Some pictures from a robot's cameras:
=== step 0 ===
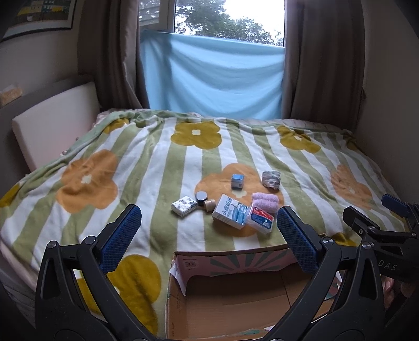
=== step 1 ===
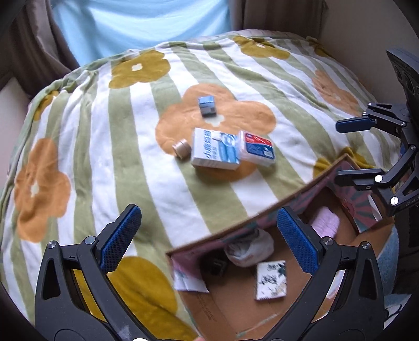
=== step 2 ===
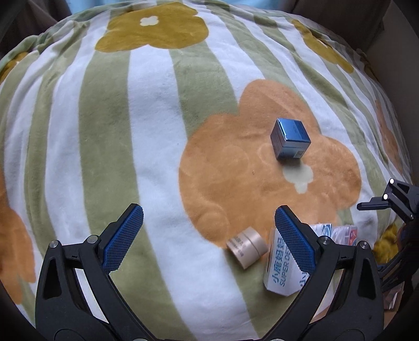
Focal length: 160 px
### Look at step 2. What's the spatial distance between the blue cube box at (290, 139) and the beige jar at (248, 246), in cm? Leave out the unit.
11.8

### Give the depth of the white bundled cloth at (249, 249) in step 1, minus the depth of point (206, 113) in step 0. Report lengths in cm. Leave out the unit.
-105.4

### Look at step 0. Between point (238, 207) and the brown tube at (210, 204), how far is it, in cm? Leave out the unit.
7.7

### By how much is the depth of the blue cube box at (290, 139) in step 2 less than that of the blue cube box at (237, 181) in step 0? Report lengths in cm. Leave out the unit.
34.7

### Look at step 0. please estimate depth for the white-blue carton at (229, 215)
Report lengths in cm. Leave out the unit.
38.6

